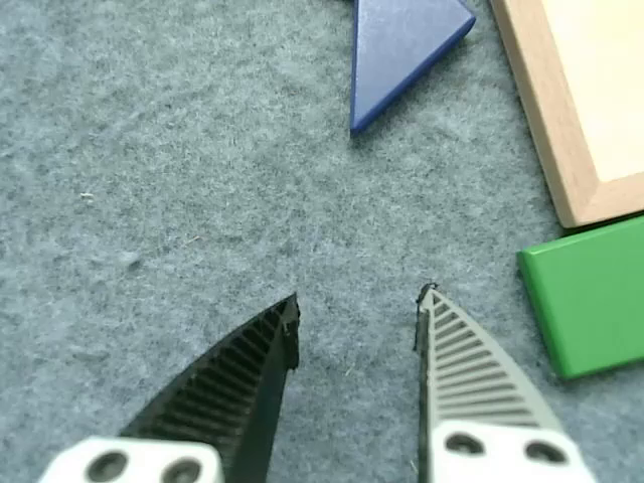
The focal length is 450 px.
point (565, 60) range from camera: 130 mm
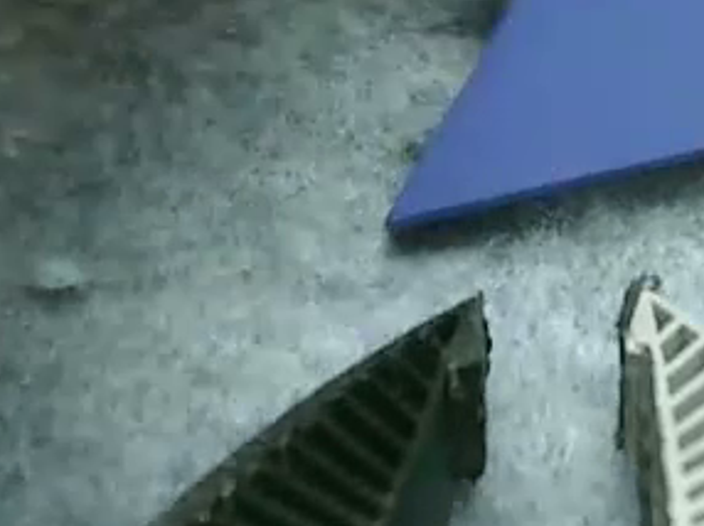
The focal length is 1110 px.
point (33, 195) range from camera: 151 mm
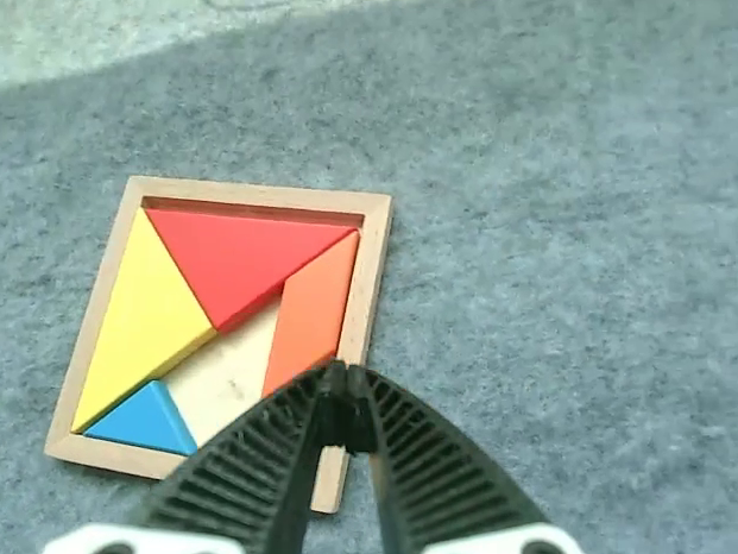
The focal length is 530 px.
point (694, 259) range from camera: 190 mm
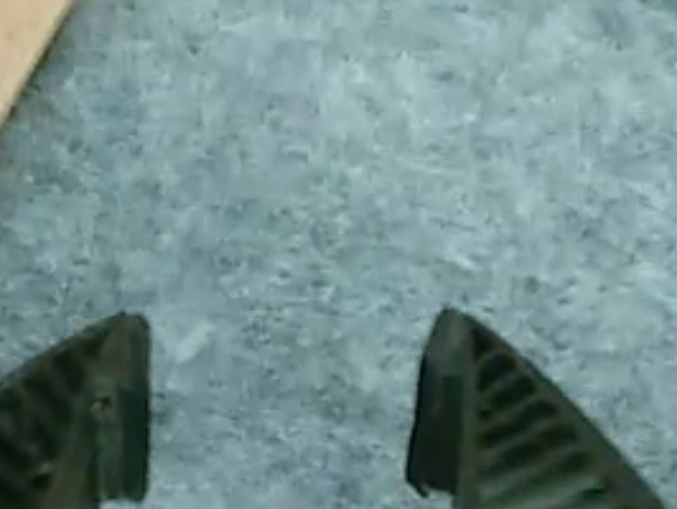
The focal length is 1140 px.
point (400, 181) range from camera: 184 mm
